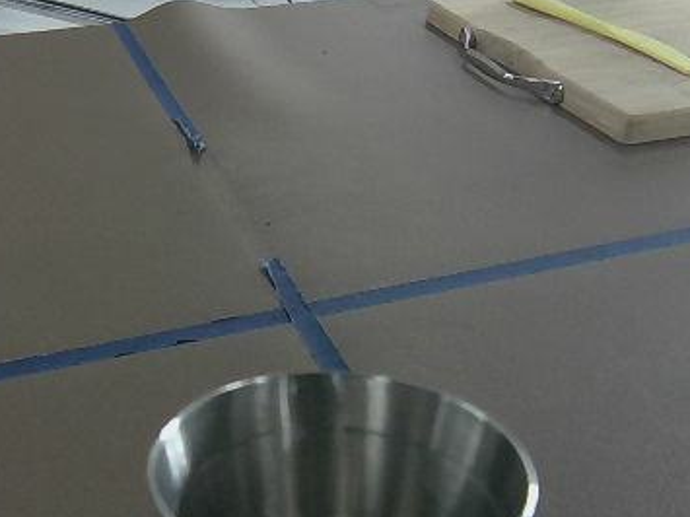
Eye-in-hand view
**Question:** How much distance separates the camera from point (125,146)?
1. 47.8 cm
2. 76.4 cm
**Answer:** 1

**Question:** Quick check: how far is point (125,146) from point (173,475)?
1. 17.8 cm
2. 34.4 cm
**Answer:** 2

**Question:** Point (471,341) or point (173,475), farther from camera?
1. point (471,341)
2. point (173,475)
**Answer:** 1

